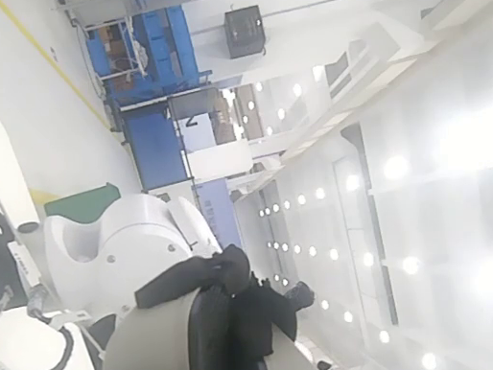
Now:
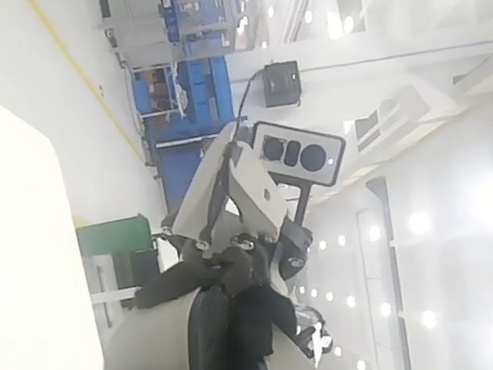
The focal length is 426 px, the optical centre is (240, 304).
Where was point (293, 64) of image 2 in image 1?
[254, 9]
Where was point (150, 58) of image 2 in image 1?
[102, 14]
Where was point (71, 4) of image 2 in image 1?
out of view
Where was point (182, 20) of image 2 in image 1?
out of view
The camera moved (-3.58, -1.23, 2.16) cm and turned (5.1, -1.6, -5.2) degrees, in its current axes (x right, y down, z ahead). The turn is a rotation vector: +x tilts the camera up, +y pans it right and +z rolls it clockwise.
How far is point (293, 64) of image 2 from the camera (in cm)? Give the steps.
Match in image 1: (254, 9)
Lens distortion: small
Without the rotation = (254, 9) rotated by (-5.1, 1.6, 5.2) degrees = (288, 64)
Parallax in x = 288 - 293 = -5 px, too small to triangulate
Estimated depth ≈ 494.1 cm
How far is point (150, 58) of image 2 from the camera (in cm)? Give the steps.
Match in image 1: (102, 14)
Lens distortion: small
Without the rotation = (102, 14) rotated by (-5.1, 1.6, 5.2) degrees = (146, 58)
Parallax in x = 146 - 150 = -4 px, too small to triangulate
Estimated depth ≈ 479.1 cm
